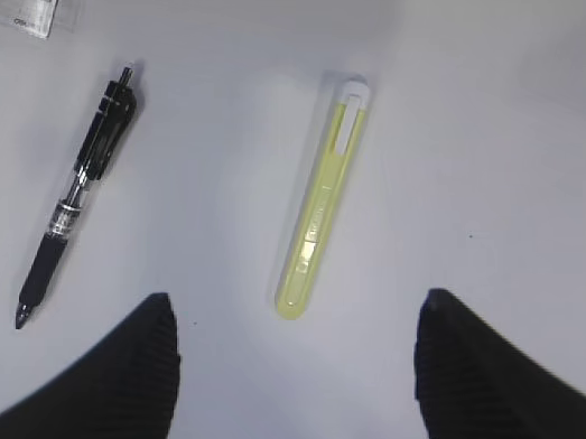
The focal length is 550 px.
Query: I need the width of the yellow-green knife. [centimetres]
Result: The yellow-green knife is approximately 1.6 cm in width.
Query: how long the yellow-green knife in real life
[centimetres]
Result: The longest visible dimension of the yellow-green knife is 12.8 cm.
Query: How far off is the yellow-green knife at pixel <329, 174> from the pen at pixel <118, 106> in centimetres?
Result: The distance of the pen at pixel <118, 106> from the yellow-green knife at pixel <329, 174> is about 10.8 cm.
